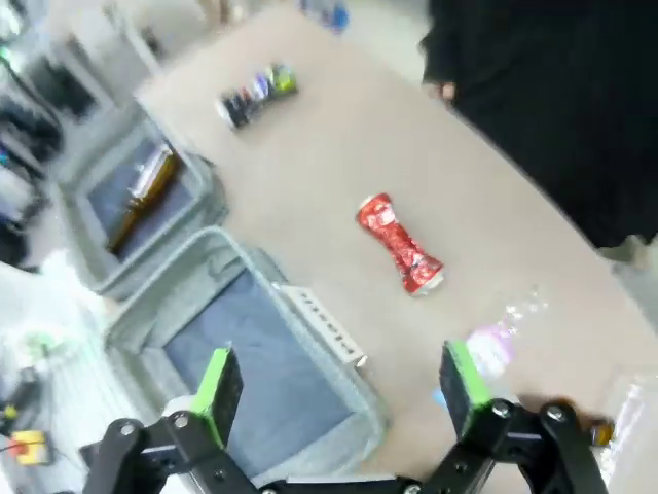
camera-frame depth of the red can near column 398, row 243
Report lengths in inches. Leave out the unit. 16.3
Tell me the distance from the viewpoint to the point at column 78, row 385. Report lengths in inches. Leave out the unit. 24.2
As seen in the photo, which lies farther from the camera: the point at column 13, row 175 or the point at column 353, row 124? point at column 13, row 175
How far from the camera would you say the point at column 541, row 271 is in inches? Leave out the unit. 16.5
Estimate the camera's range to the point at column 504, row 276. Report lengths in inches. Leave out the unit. 16.7
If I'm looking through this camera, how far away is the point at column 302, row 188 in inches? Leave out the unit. 20.1
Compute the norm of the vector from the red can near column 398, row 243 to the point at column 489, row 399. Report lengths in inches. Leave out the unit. 12.7
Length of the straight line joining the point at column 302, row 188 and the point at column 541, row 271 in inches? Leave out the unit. 13.2
